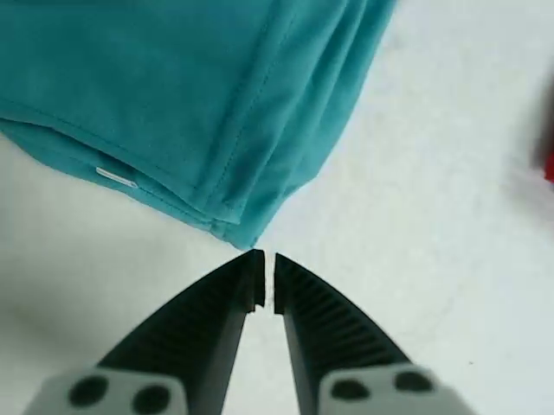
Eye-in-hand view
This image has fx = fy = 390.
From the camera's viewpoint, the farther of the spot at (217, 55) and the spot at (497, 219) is the spot at (497, 219).
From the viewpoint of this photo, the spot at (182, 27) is 15.1 centimeters away.
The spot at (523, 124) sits 16.8 centimeters from the camera.
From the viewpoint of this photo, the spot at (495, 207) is 17.7 centimeters away.
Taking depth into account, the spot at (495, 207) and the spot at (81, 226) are 18.6 centimeters apart.
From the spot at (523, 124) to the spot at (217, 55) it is 13.1 centimeters.
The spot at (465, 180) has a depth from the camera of 17.4 centimeters.
